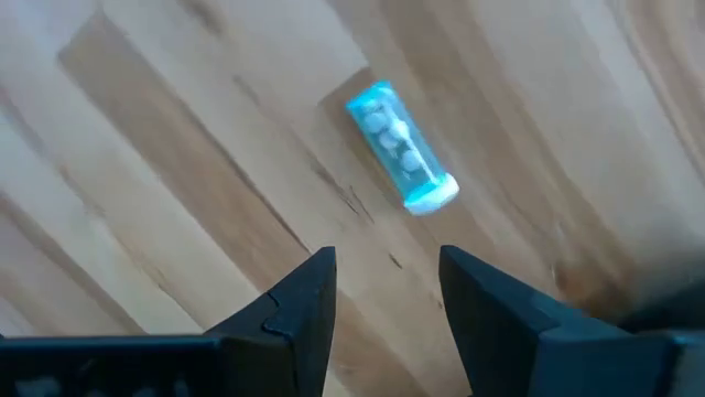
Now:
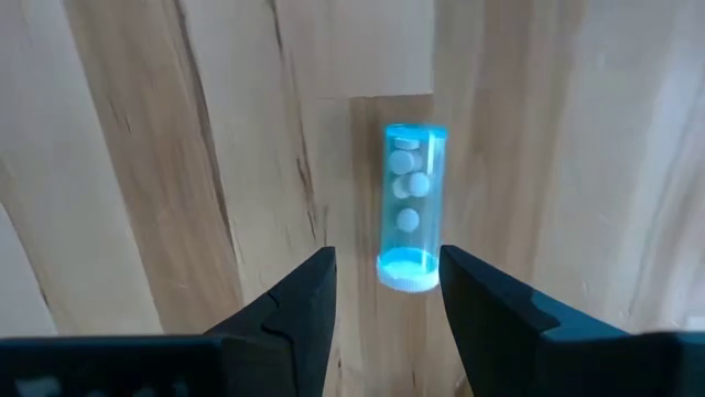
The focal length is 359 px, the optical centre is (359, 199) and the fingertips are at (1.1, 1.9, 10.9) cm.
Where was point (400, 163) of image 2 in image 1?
[373, 123]
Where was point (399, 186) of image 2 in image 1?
[386, 140]
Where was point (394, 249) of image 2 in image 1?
[413, 191]
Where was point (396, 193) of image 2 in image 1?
[386, 146]
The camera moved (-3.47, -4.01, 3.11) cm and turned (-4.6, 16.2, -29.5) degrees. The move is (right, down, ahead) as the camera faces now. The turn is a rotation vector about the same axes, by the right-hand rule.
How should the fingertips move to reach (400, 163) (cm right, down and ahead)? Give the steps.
Match in image 1: (373, 123)
Lens distortion: small
With the camera's turn undone = (373, 123) rotated by (4.6, -16.2, 29.5) degrees = (319, 83)
Disparity in x = 319 - 400 = -81 px
Pixels from centre = 319 - 359 = -40 px
Depth = (focal length × move right - pixels from centre × move ahead) / disparity = (359 × (-3.47) - (-40) × 3.11) / (-81) = (-1245.73 - (-124.4)) / (-81) = -1121.33 / (-81) = 13.8 cm
Right of the camera = (x - centre x) × depth / focal length = (400 - 359) × 13.8 / 359 = 1.6 cm
Down from the camera = (y - centre y) × depth / focal length = (163 - 199) × 13.8 / 359 = -1.4 cm
Offset = (right, down, depth) - fingertips = (1.6, -1.4, 13.8) - (1.1, 1.9, 10.9) = (0.5, -3.3, 2.9) cm
Is that point where the fingertips would close? no
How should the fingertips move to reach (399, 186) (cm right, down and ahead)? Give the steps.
Match in image 1: (386, 140)
Lens distortion: small
With the camera's turn undone = (386, 140) rotated by (4.6, -16.2, 29.5) degrees = (322, 106)
Disparity in y = 106 - 186 = -80 px
Pixels from centre = 106 - 199 = -93 px
Depth = (focal length × move down - pixels from centre × move ahead) / disparity = (359 × (-4.01) - (-93) × 3.11) / (-80) = (-1439.59 - (-289.23)) / (-80) = -1150.36 / (-80) = 14.4 cm
Right of the camera = (x - centre x) × depth / focal length = (399 - 359) × 14.4 / 359 = 1.6 cm
Down from the camera = (y - centre y) × depth / focal length = (186 - 199) × 14.4 / 359 = -0.5 cm
Offset = (right, down, depth) - fingertips = (1.6, -0.5, 14.4) - (1.1, 1.9, 10.9) = (0.5, -2.4, 3.5) cm
Is that point where the fingertips would close? no
